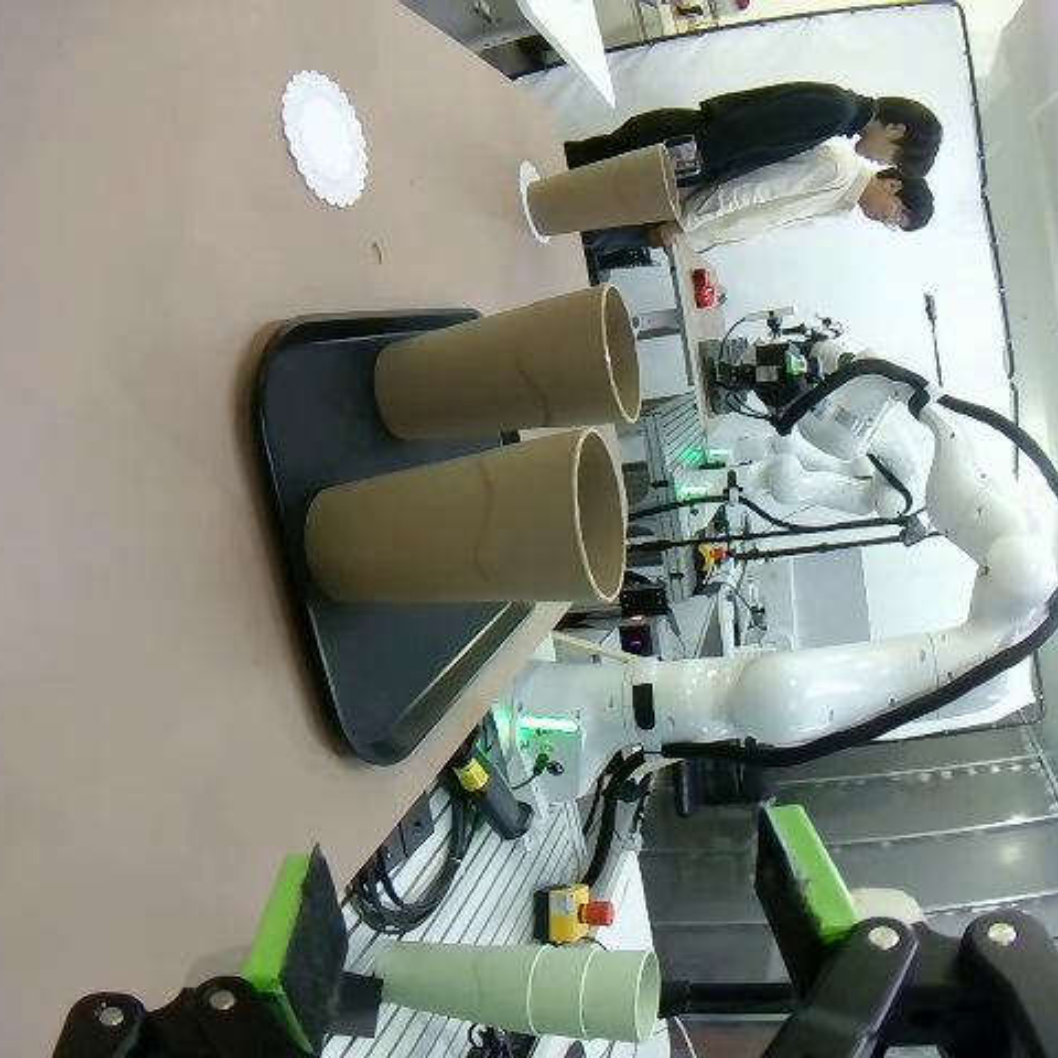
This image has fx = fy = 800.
Query: Is the cup narrow enough to be grasped by fingers that can open only to 10 cm? Answer yes or no.
Result: yes
Query: The black tray at pixel (389, 666): which way does the cup have to move to get there, right or left?
Result: left
Query: Determine whether the black tray at pixel (389, 666) is down or up from the cup in the image.
Result: down
